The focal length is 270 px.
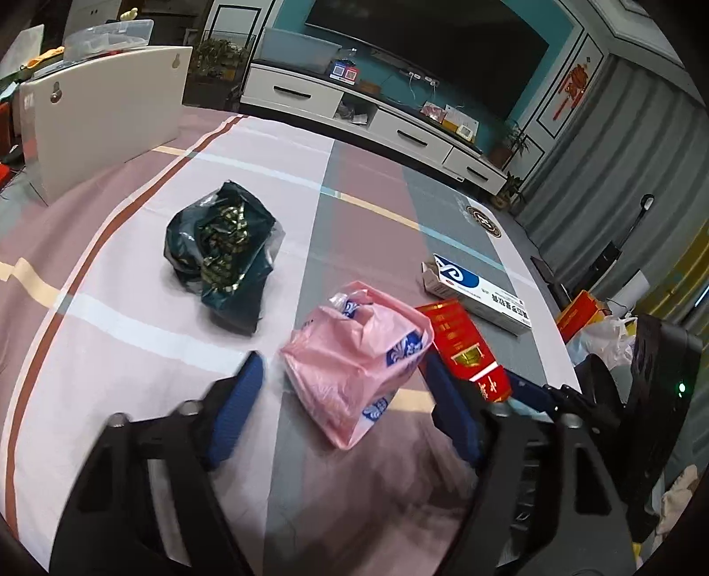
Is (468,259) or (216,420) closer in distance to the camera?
(216,420)

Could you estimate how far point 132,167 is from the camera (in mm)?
194

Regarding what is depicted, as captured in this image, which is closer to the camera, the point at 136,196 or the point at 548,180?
the point at 136,196

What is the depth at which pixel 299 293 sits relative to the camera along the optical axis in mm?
180

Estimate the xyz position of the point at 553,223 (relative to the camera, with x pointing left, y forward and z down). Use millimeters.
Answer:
(-2131, 2124, -627)

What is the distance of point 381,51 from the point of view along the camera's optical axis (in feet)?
4.814

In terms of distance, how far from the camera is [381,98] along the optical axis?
1.557 metres

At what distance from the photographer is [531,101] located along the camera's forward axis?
5.612 feet

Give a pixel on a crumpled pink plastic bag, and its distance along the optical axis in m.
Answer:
(359,354), 0.108 m

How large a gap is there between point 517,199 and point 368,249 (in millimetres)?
3065

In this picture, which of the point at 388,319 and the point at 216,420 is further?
the point at 388,319

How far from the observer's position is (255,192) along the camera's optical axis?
235mm

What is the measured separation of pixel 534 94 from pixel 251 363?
120.93 inches

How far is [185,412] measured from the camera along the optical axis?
2.66 inches

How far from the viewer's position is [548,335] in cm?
28.6

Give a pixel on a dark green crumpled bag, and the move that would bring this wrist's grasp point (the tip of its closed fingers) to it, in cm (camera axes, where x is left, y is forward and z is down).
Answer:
[221,247], offset (6.0, -0.5, -5.4)

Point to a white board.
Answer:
(102, 110)

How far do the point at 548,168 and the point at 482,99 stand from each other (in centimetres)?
114.9

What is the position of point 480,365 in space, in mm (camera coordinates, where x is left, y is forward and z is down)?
(-96, 170, 56)

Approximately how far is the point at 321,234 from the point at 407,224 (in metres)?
0.119
